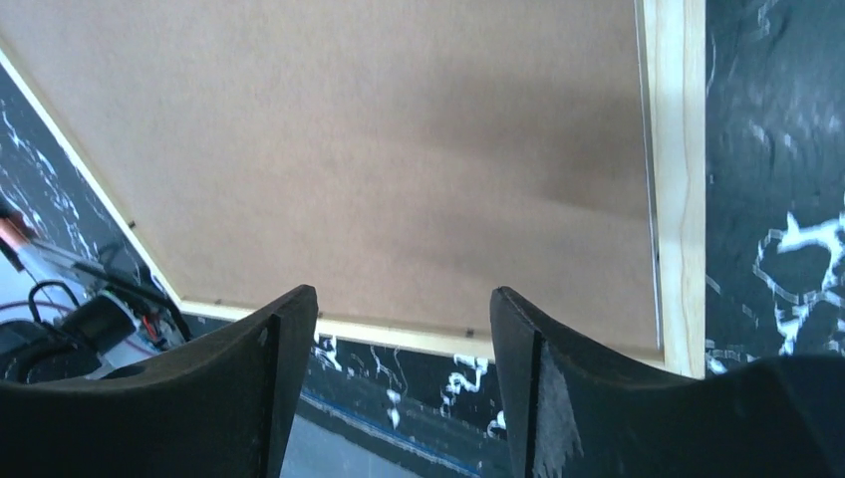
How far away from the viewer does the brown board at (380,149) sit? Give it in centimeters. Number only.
21.1
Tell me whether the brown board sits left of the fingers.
Yes
